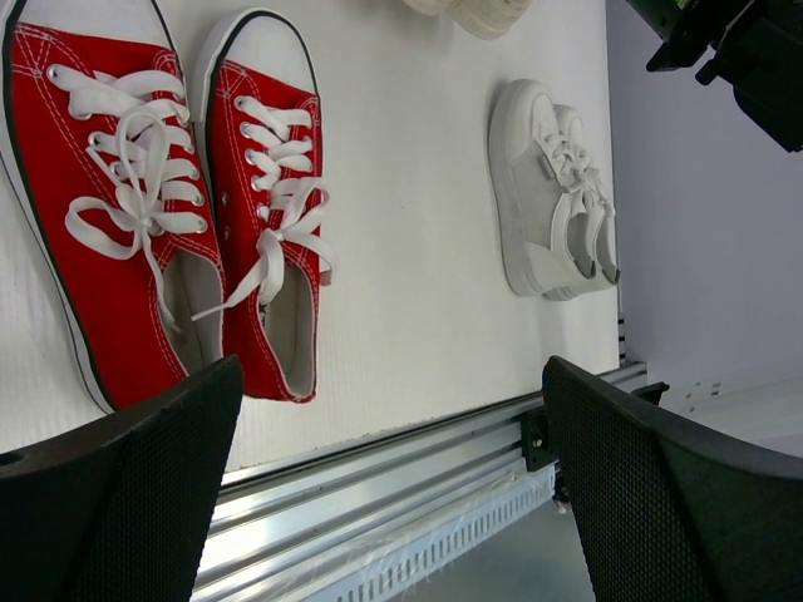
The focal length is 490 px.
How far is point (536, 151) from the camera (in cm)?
52.0
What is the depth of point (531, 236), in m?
0.53
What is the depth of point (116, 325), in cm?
24.0
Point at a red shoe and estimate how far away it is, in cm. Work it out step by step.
Location: (102, 162)
Opposite edges: (25, 214), (199, 176)
Size in the image = sqrt((199 - 25)**2 + (214 - 176)**2) = 178 px
Real size ~ 8.1 cm
Distance = focal length * real size / size in the image = 490 * 8.1 / 178 = 22.3 cm
